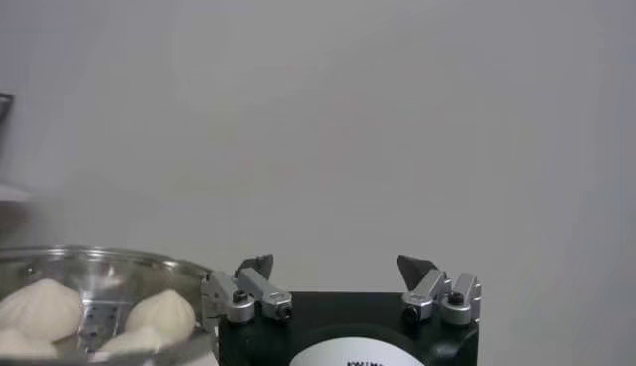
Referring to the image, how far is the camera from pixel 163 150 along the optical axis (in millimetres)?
686

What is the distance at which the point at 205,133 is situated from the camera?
650 mm

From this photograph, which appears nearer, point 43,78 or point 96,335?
point 96,335

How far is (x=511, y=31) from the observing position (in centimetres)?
48.6

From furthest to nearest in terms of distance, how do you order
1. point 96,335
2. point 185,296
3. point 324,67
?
point 324,67 → point 185,296 → point 96,335

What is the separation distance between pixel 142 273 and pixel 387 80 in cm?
46.4

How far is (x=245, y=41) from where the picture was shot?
2.087 ft

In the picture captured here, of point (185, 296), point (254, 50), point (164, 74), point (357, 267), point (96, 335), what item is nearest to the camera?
point (96, 335)

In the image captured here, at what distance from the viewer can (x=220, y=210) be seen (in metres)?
0.618

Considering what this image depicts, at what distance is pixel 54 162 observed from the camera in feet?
2.664

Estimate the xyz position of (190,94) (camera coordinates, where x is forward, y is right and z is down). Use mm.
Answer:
(676, -274, -186)

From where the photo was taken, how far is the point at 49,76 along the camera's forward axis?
0.861 meters

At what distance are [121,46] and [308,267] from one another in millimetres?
692

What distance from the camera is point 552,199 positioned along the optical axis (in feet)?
1.517

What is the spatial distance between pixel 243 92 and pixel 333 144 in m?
0.217

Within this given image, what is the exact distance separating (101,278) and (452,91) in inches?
22.20

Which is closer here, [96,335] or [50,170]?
[96,335]

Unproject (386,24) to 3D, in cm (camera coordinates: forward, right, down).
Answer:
(54.1, 10.8, -26.7)

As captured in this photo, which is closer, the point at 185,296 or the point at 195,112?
the point at 185,296

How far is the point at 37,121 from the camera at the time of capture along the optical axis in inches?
33.59

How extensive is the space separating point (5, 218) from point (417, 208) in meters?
1.041

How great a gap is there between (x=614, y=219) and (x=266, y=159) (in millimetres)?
530

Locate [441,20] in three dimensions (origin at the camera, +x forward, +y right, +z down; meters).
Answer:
(0.516, 0.192, -0.261)
